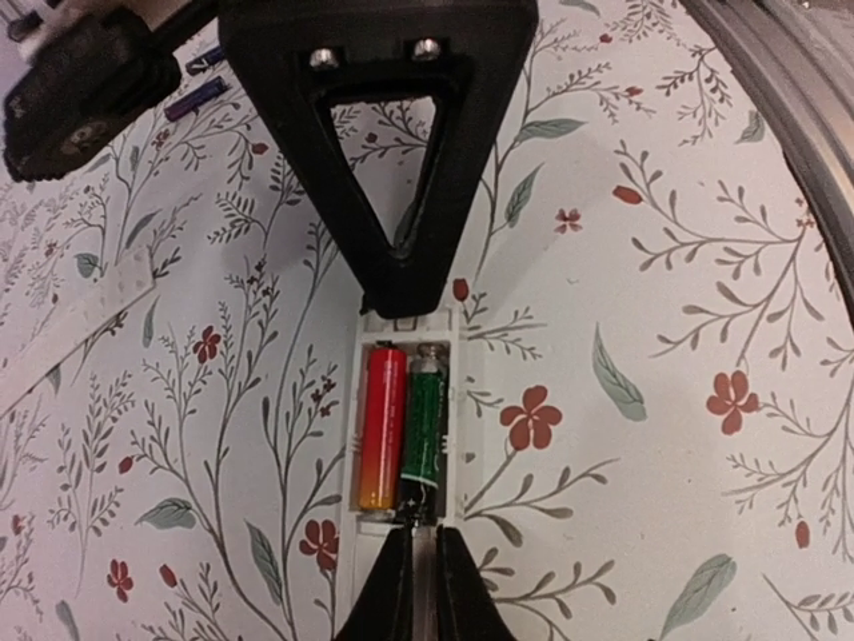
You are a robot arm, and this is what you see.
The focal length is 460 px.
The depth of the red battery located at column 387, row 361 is 12.0 centimeters.
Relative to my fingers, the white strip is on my left.
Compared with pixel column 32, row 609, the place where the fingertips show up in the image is higher.
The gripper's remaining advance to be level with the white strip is 11.6 centimeters.
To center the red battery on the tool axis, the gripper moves 1.0 centimeters to the left and 2.4 centimeters up.
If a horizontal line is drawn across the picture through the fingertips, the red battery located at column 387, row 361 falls above it.
